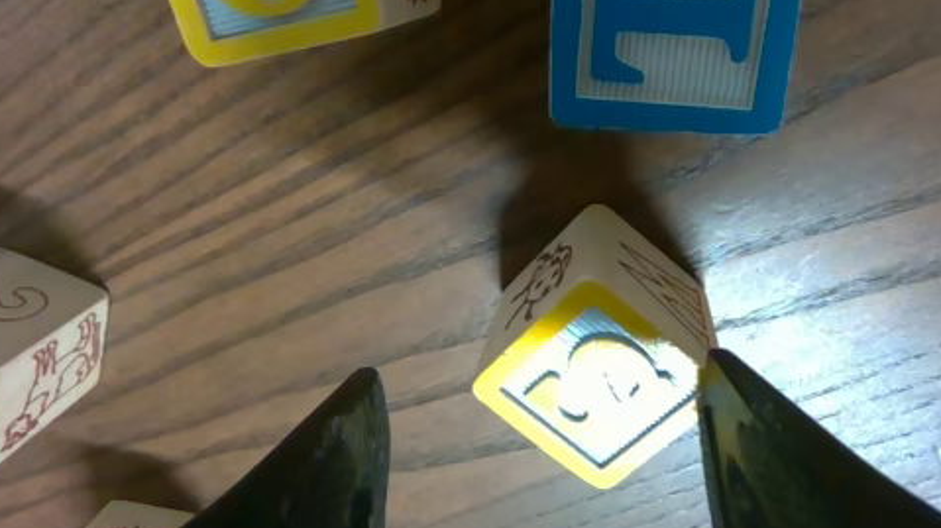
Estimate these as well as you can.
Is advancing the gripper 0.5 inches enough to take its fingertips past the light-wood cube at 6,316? nope
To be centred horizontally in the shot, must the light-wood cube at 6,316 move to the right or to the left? right
